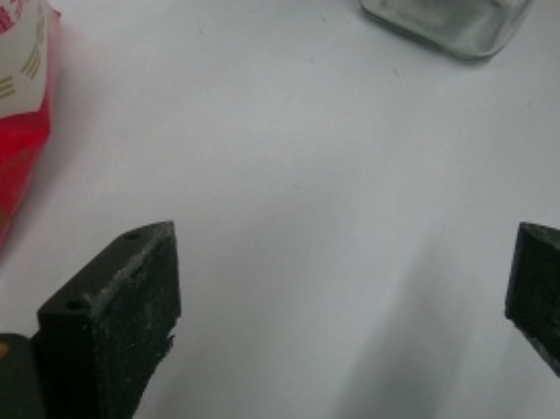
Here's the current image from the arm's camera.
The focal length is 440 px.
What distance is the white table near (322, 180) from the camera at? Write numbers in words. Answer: Fifteen centimetres
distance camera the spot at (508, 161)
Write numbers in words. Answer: Sixteen centimetres
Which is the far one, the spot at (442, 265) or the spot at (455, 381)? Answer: The spot at (442, 265)
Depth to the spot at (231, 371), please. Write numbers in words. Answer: Twelve centimetres
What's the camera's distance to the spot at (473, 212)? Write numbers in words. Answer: Fifteen centimetres
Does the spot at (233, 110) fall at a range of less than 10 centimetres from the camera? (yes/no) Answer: No
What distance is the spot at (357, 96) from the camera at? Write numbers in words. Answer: Eighteen centimetres
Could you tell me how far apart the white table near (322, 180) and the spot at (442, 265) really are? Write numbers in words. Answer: Five centimetres
